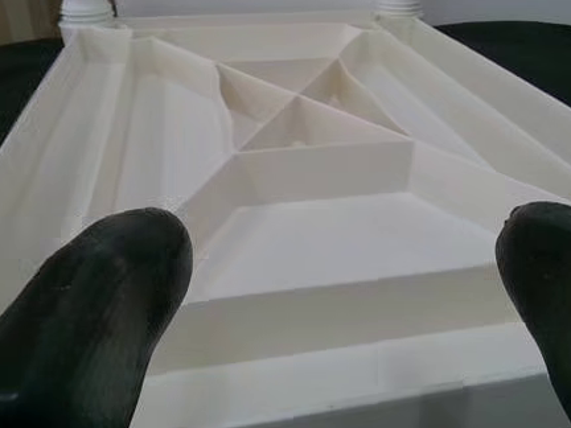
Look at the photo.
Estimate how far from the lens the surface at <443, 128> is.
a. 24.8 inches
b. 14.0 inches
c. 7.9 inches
b
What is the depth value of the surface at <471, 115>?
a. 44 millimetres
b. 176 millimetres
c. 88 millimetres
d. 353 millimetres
d
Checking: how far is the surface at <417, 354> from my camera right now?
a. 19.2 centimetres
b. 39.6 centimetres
a
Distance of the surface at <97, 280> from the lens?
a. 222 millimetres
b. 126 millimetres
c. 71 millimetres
c
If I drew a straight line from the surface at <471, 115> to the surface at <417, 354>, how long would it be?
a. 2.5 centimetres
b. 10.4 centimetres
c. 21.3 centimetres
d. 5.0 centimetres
c
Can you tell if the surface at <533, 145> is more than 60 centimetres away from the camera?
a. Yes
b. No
b
